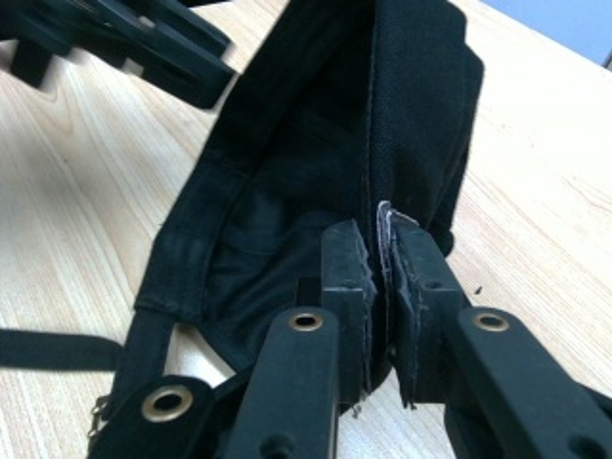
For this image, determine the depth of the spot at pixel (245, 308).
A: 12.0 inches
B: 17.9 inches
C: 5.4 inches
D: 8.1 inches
D
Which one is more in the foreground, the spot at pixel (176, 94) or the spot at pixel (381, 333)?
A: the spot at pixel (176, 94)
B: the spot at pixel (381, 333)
B
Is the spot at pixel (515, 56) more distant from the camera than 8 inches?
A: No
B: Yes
B
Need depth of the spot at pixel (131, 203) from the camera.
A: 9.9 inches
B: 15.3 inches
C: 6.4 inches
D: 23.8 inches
A
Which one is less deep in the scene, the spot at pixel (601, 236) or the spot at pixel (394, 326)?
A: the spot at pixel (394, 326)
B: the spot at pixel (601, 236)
A
